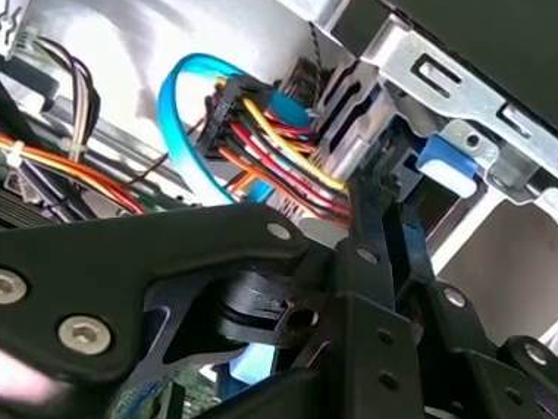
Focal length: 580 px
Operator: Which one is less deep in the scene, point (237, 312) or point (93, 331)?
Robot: Point (93, 331)
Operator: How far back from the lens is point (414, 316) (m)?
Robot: 0.120m
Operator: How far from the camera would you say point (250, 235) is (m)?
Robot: 0.111m
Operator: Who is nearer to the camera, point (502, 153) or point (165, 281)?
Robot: Point (165, 281)
